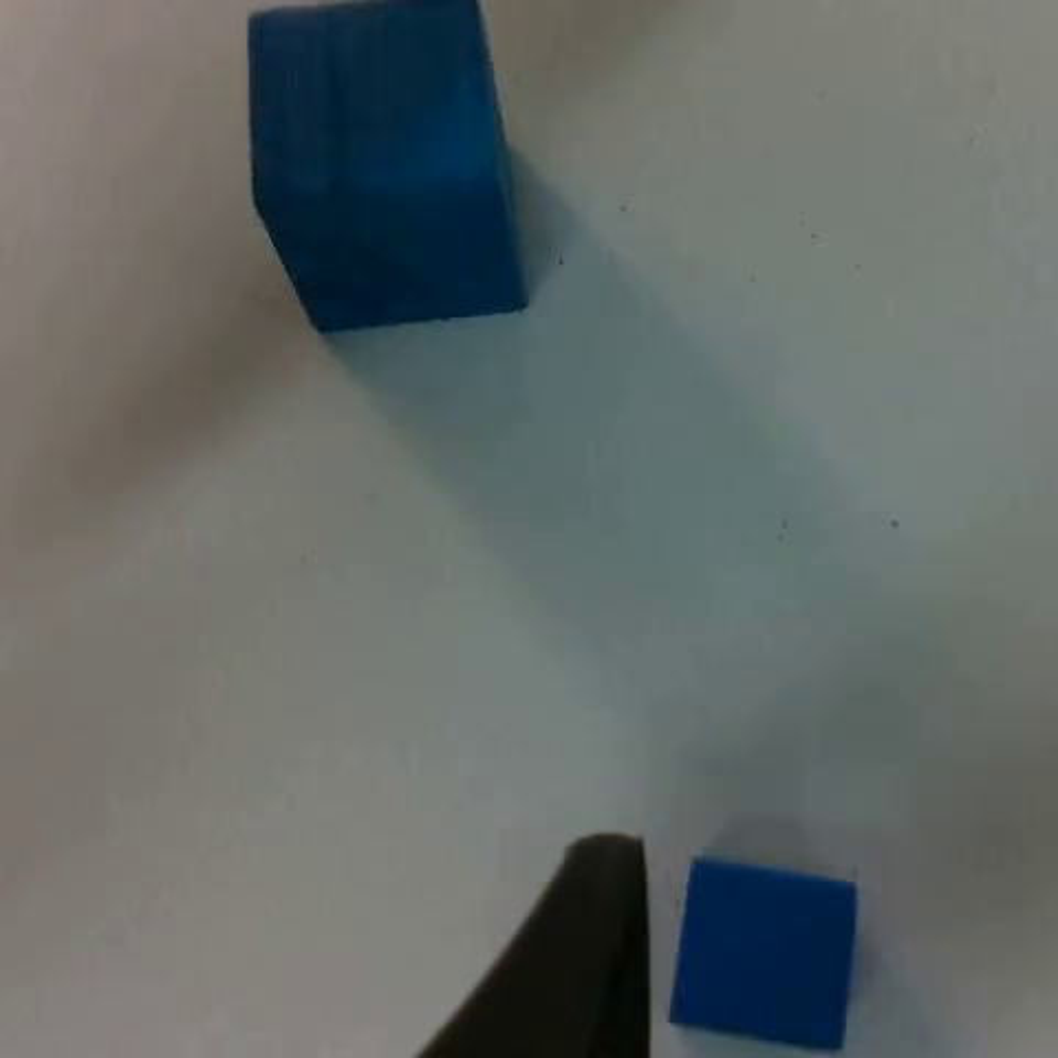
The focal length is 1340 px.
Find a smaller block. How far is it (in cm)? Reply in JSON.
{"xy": [761, 951], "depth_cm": 23.2}
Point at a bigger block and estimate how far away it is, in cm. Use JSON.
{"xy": [386, 166], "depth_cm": 28.0}
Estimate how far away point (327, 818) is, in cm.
27.2
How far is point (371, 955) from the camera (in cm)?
26.2
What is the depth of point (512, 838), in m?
0.271
